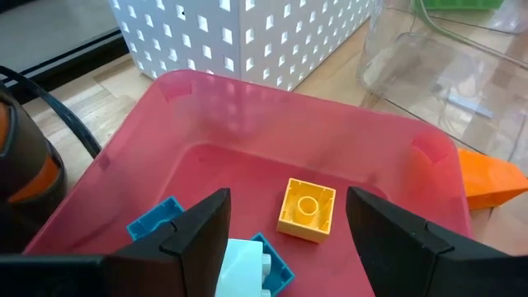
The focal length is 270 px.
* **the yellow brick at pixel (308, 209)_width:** 3.2 centimeters
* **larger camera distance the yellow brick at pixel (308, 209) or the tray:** the tray
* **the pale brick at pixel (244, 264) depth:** 11.5 centimeters
